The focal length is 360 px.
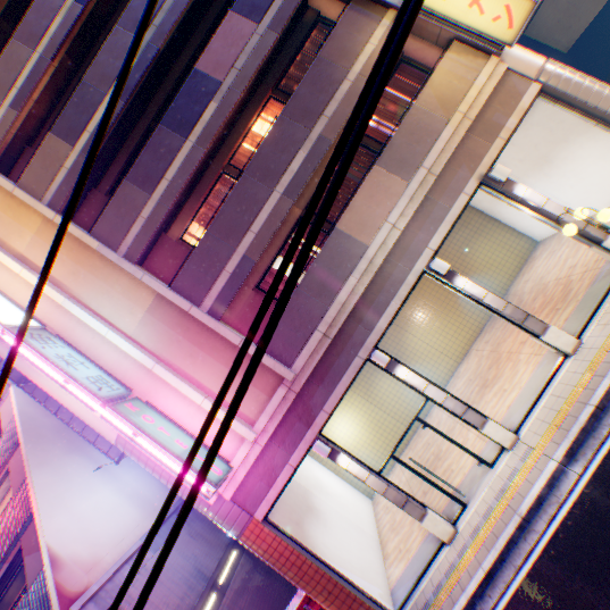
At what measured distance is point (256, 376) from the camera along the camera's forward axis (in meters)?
10.1

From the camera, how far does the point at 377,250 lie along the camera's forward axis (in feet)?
33.1

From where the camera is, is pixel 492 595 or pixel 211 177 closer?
pixel 492 595

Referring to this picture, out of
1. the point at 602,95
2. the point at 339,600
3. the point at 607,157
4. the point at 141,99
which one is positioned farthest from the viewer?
the point at 141,99

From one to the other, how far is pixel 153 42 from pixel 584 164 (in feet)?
45.3

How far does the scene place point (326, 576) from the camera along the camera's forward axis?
947cm

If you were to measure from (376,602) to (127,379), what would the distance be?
917 cm

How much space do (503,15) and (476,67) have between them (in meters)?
1.28

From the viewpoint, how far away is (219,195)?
12.3 meters

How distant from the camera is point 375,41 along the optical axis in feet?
34.8

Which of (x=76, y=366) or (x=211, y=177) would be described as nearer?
(x=76, y=366)

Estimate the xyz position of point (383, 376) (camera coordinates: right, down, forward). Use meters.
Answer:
(3.60, 3.36, 17.13)

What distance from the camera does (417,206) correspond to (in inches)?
399

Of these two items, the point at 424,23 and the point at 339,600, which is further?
the point at 424,23

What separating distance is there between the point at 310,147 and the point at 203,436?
10197 millimetres

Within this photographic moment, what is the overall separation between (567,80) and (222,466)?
1367 centimetres

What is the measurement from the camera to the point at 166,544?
1.39 metres

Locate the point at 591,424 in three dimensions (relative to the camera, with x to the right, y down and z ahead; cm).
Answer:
(588, 247, 779)

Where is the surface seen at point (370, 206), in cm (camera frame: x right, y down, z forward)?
(177, -270, 1015)

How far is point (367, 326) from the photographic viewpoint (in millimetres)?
10056

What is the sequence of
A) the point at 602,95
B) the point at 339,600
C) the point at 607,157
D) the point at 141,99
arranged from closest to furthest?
the point at 339,600
the point at 602,95
the point at 607,157
the point at 141,99

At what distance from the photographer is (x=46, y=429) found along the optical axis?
14.9 meters

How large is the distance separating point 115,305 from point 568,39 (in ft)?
80.7
